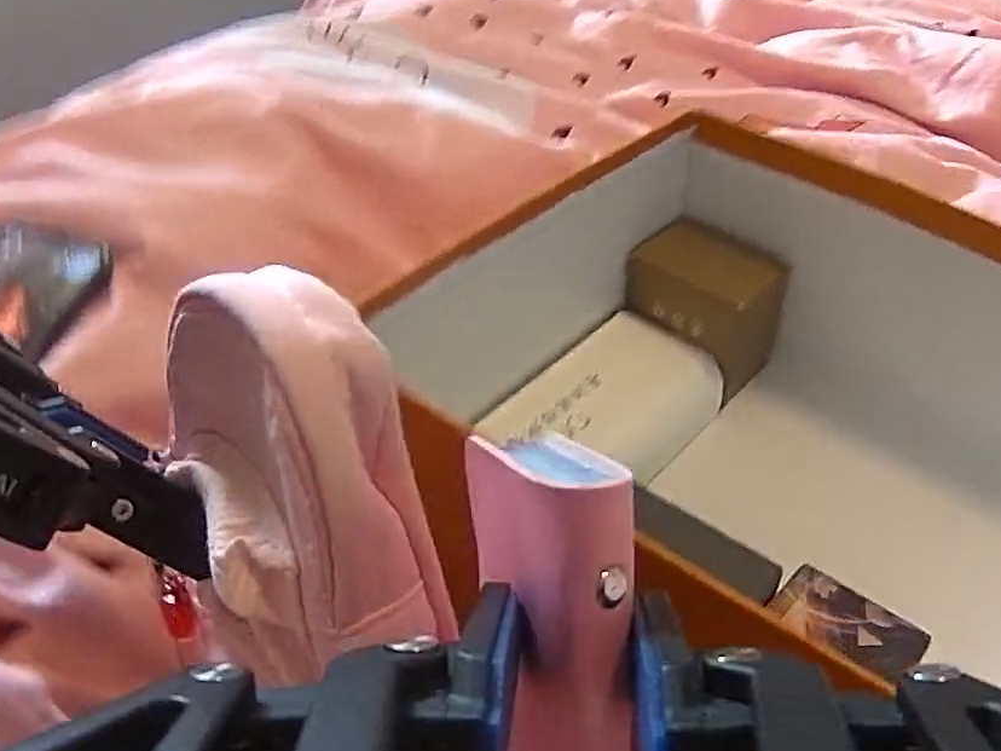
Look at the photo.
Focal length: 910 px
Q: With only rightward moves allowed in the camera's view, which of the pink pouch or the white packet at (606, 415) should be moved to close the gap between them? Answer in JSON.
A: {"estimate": "the pink pouch"}
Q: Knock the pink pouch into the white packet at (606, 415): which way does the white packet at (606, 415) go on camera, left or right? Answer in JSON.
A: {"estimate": "right"}
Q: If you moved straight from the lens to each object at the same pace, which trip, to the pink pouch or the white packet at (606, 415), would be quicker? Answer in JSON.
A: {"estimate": "the pink pouch"}
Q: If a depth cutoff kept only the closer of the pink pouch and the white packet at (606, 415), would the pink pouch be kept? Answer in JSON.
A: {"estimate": "yes"}
